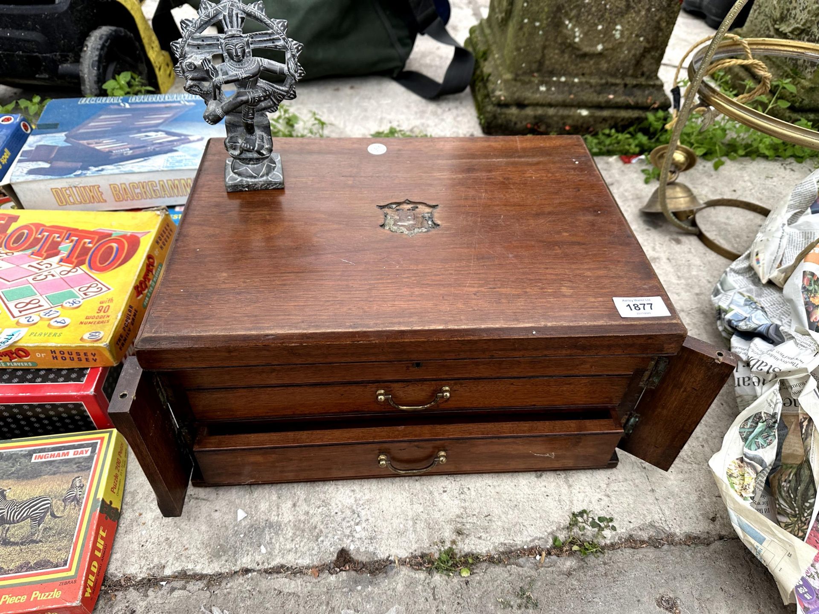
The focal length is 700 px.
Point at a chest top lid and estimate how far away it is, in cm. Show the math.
Pixel: (402, 259)
Endpoints: (164, 272), (640, 247)
Size in pixels = √((640 − 164)² + (272 − 247)²) = 477 px
True size ≈ 41.6 cm
Distance = focal length × true size ÷ size in pixels = 700 × 41.6 ÷ 477 = 61.0 cm
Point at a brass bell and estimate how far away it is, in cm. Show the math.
Pixel: (674, 187)
Endpoints: (675, 217), (677, 146)
Size in pixels = √((677 − 675)² + (217 − 146)²) = 71 px
True size ≈ 9.9 cm
Distance = focal length × true size ÷ size in pixels = 700 × 9.9 ÷ 71 = 97.6 cm
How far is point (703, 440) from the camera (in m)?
0.750
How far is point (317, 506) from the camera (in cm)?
68.0
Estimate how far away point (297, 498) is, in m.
0.685
